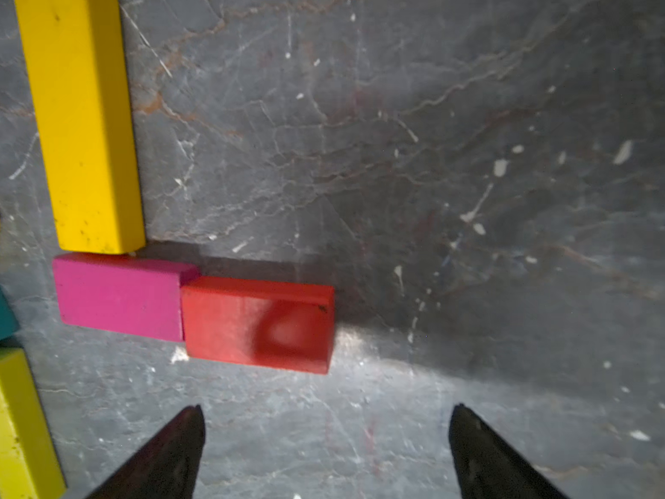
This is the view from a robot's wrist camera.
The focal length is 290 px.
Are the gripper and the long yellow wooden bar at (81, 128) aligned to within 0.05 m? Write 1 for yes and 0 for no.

0

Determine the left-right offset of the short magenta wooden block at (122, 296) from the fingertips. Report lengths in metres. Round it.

Left 0.09 m.

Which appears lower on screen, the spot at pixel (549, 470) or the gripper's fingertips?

The spot at pixel (549, 470).

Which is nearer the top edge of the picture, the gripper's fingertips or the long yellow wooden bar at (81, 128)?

The long yellow wooden bar at (81, 128).

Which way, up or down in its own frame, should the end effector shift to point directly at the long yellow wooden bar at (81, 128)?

Up.

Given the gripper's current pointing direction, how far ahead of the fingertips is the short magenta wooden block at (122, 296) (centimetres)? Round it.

About 3 cm.

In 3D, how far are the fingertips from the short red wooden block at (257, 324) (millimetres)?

About 43 mm.

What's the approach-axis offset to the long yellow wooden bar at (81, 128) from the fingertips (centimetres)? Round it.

About 5 cm.

